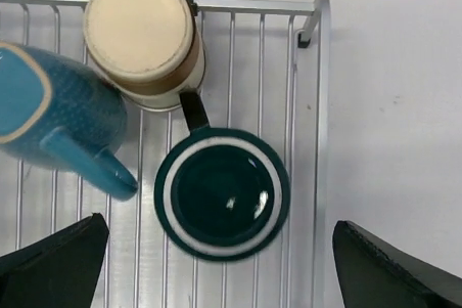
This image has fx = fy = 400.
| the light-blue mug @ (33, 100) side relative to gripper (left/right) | left |
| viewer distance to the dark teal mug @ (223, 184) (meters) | 0.24 |
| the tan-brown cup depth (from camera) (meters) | 0.23 |
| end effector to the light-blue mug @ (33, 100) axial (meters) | 0.09 |
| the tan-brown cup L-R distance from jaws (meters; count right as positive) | -0.05 |
